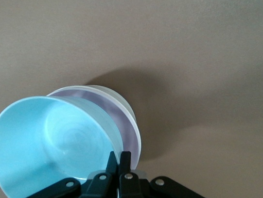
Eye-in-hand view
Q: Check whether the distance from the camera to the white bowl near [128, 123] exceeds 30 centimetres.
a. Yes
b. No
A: b
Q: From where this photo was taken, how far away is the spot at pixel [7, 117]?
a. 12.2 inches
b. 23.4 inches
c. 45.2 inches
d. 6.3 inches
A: d
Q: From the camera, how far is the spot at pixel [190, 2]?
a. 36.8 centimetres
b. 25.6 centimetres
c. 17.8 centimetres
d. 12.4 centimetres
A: c
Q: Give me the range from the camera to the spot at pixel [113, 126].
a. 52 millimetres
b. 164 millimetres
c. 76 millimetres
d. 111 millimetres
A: b
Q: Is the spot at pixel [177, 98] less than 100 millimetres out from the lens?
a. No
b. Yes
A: a
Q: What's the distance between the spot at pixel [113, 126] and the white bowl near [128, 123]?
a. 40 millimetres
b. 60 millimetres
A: a
